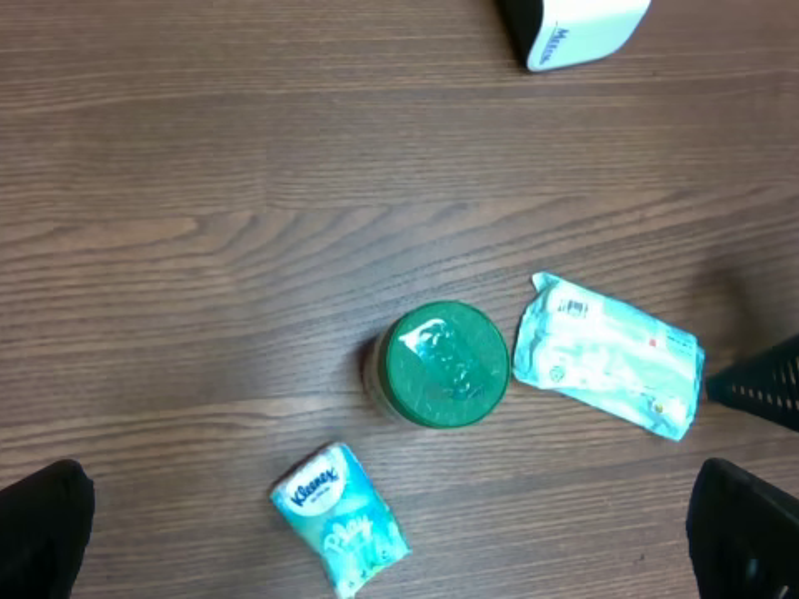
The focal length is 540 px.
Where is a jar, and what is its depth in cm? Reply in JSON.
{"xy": [436, 363], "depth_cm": 27.1}
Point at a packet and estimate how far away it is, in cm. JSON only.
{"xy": [330, 504], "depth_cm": 30.1}
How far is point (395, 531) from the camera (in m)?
0.306
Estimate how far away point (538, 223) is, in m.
0.392
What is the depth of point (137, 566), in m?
0.310
